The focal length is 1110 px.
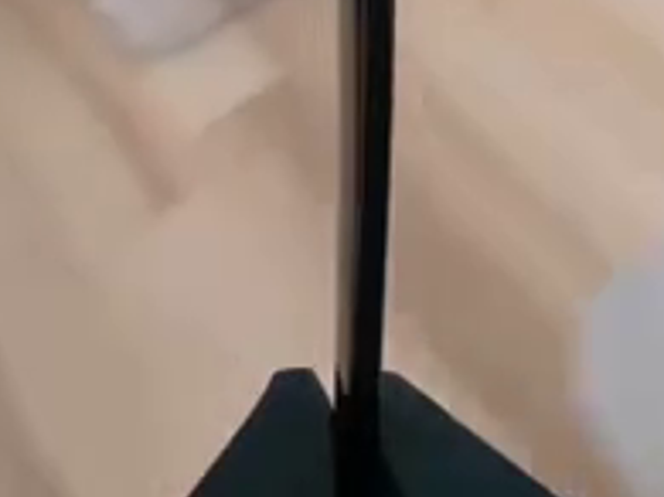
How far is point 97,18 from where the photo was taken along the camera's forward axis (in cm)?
45.3

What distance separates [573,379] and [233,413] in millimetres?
96

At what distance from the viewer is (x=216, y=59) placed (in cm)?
41.5

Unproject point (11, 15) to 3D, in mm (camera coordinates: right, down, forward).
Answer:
(-143, -104, 477)

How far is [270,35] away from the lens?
413mm

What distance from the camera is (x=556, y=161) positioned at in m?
0.339

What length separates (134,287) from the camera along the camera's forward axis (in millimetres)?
360

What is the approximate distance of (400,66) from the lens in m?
0.394

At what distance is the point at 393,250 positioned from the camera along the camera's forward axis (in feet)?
1.136

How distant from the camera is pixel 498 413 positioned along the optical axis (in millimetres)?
296

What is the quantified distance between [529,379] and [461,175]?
0.076 m

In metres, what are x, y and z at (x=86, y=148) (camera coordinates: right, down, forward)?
(-0.093, -0.038, 0.409)

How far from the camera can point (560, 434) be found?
28.7cm

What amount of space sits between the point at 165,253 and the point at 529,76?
13.3 centimetres

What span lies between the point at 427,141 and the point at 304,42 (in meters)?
0.075

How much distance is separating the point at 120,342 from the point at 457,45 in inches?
5.98

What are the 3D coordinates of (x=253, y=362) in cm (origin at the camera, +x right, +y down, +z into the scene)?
(-2.4, 3.4, 32.8)

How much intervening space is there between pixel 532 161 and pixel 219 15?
0.494ft
